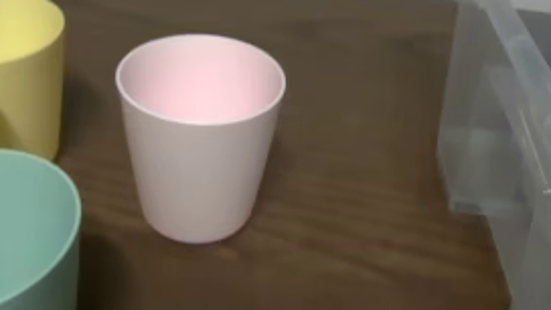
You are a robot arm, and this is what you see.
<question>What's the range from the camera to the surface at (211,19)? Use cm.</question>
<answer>53.0 centimeters, roughly.</answer>
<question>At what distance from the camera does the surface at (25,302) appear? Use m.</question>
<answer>It's 0.214 meters away.</answer>
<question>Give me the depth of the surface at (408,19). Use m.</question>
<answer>That's 0.558 meters.</answer>
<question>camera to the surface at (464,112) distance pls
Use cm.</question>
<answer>The camera is 35.4 centimeters from the surface at (464,112).</answer>
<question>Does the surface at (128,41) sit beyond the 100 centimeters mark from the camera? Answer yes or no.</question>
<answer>no</answer>
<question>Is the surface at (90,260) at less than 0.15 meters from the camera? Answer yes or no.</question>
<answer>no</answer>
